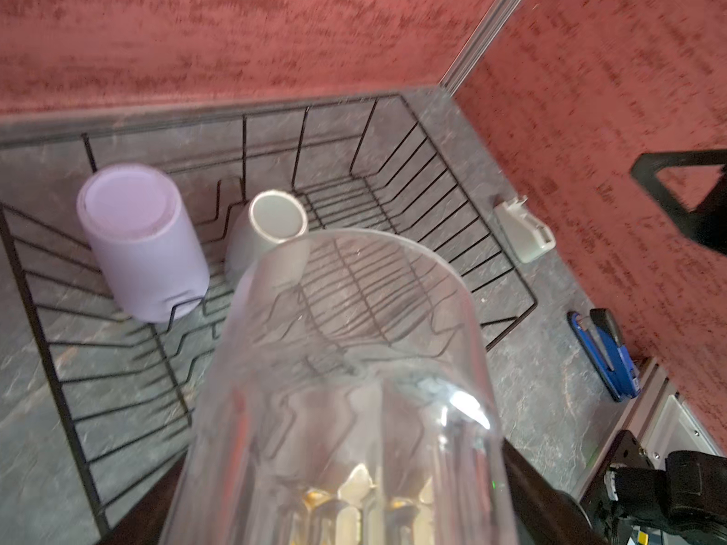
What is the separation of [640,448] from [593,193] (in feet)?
1.447

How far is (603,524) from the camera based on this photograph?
1.464 ft

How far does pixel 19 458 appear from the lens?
0.779 feet

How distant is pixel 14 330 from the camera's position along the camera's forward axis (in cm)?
26.4

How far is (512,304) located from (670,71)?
0.431 m

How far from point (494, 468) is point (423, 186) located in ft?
1.825

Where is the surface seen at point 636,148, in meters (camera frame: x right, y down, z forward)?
(0.494, -0.212, 0.591)

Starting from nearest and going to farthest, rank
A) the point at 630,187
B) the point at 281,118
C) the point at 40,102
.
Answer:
the point at 40,102 → the point at 281,118 → the point at 630,187

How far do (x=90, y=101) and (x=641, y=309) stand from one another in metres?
1.004

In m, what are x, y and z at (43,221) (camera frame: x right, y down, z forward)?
(-0.334, -0.050, 0.304)

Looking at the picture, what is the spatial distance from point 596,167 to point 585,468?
514 mm

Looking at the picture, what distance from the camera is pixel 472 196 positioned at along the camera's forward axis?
0.635 meters

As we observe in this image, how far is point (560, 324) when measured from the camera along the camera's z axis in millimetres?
598

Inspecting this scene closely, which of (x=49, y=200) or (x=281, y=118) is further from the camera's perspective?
(x=281, y=118)

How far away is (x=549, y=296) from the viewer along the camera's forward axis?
61.5cm

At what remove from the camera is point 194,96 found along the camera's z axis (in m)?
0.451

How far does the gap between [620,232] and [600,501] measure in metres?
0.460

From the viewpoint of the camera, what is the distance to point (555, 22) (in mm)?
615

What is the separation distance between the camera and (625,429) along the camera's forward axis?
546 mm

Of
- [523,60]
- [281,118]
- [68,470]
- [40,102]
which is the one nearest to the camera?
[68,470]

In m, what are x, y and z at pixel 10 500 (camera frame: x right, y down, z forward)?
(-0.275, 0.166, 0.227)

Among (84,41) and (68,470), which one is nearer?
(68,470)

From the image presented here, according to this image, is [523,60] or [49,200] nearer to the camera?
[49,200]
